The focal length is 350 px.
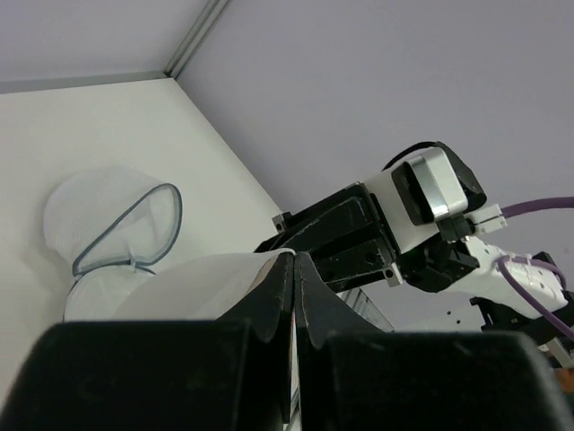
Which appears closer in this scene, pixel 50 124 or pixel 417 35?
pixel 50 124

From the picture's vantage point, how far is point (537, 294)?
42.0cm

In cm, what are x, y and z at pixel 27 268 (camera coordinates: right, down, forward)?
(-34.7, 6.8, 45.5)

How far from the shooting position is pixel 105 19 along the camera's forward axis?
623 mm

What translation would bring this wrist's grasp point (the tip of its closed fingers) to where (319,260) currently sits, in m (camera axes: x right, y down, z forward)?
(0.020, 0.014, 0.107)

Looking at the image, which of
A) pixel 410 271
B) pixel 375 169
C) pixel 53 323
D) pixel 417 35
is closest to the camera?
pixel 410 271

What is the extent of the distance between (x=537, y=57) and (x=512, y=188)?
249 millimetres

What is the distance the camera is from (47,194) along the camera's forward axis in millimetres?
521

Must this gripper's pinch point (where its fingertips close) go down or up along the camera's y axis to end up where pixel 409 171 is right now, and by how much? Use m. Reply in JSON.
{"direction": "up", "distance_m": 0.047}

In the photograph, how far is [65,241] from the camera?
458mm

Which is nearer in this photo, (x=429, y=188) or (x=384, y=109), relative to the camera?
(x=429, y=188)

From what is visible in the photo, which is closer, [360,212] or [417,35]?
[360,212]

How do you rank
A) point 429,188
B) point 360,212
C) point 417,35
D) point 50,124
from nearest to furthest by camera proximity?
point 429,188 → point 360,212 → point 50,124 → point 417,35

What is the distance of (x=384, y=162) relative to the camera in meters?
0.805

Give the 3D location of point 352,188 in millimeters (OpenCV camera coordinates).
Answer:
(45, -21, 260)

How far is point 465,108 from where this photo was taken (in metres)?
0.698

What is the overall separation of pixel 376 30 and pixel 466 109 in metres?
0.244

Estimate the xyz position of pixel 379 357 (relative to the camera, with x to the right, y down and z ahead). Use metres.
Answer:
(0.008, 0.013, 0.032)

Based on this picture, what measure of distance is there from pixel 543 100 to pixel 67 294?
2.802 ft

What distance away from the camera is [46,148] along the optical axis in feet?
1.828

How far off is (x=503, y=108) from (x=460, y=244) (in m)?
0.453

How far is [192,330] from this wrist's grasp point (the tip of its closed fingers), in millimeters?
116

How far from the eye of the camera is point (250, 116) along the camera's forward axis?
2.929ft

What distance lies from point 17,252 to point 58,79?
0.372m

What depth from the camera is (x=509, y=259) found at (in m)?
0.417

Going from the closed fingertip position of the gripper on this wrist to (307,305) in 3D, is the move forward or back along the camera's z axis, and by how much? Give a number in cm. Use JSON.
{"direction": "back", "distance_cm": 6.1}

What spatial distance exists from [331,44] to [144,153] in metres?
0.454
